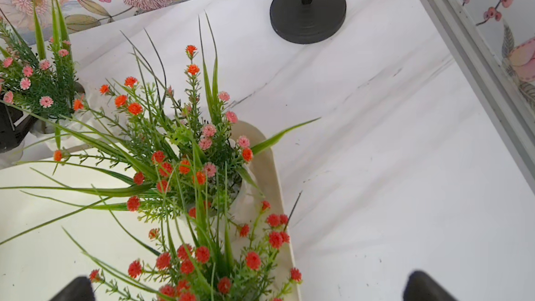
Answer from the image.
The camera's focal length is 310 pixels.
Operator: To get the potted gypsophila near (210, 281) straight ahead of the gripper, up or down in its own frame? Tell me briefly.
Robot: Move down.
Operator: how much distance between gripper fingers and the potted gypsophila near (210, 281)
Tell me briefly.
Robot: Close to 119 millimeters.
